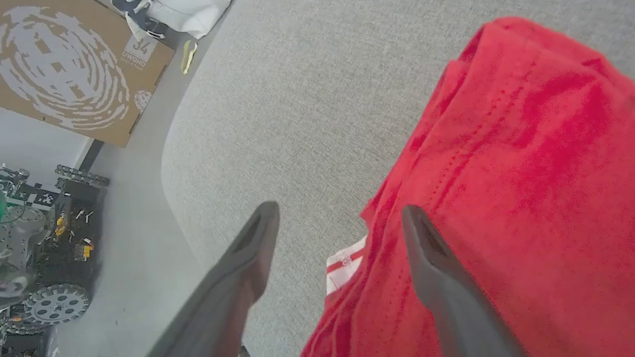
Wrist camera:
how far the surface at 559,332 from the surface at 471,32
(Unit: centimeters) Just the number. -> 13.8
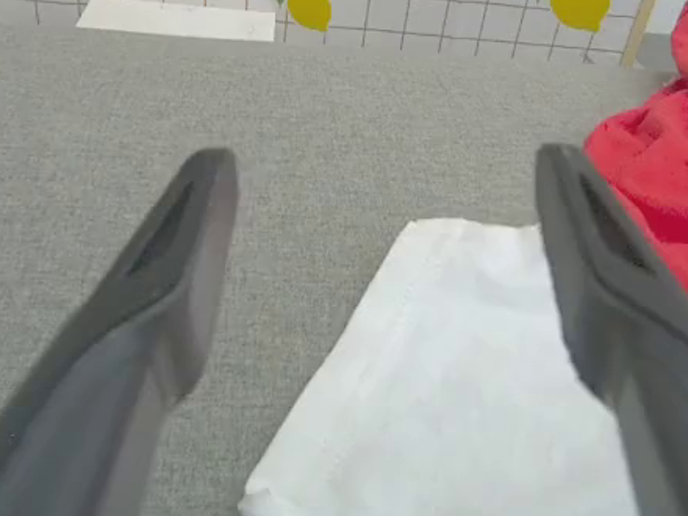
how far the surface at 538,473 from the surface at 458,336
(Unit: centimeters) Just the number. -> 4.7
